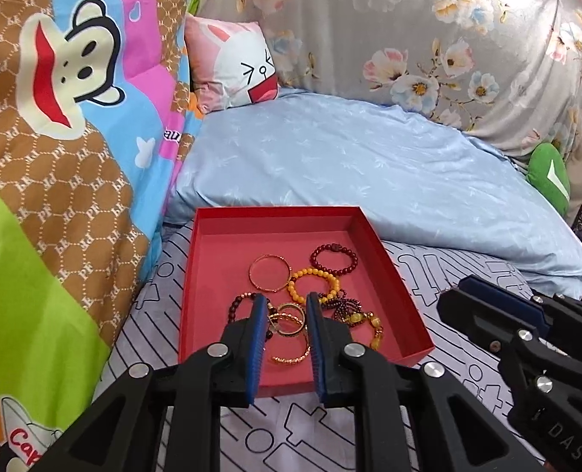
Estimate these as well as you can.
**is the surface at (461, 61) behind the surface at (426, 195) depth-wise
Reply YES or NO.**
YES.

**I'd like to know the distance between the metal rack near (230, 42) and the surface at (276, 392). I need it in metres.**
Not visible.

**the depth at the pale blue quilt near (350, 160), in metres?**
0.547 metres.

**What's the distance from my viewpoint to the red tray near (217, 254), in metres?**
0.349 metres.

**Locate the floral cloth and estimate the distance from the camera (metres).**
(435, 32), 0.680 metres

